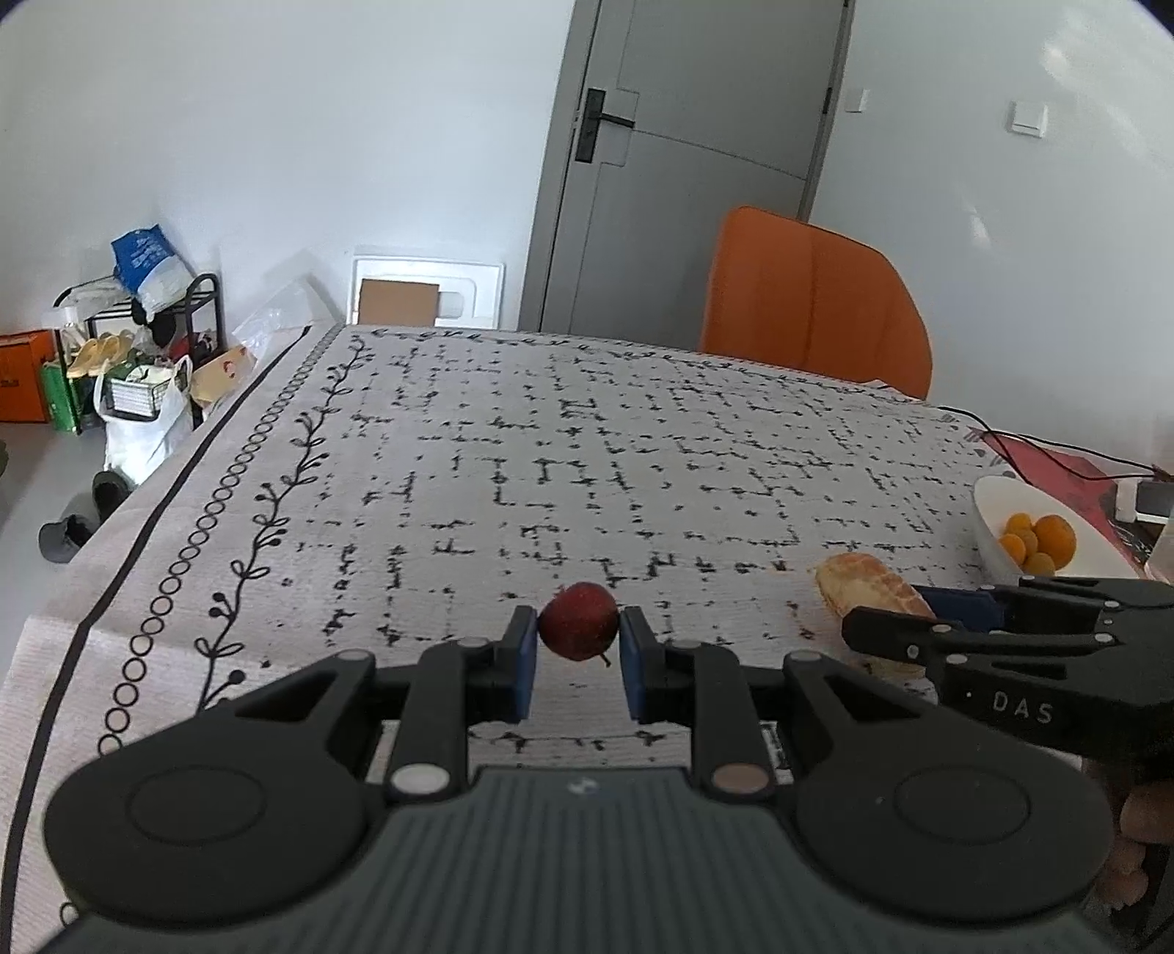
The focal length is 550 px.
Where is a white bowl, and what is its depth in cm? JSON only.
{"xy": [1000, 498], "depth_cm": 32.4}
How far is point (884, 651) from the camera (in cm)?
17.4
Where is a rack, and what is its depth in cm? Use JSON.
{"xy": [197, 296], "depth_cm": 132.1}
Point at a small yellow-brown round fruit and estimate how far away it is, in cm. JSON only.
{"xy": [1049, 528], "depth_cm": 29.0}
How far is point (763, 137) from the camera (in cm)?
140.5
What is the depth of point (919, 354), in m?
0.785
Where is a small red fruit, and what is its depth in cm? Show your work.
Position in the image: (580, 621)
Endpoints: (555, 596), (607, 648)
Size in the image = √((607 - 555)² + (648 - 596)²) = 74 px
Actual size ≈ 2.0 cm
Depth = focal length · actual size / size in the image = 550 · 2.0 / 74 = 14.9 cm
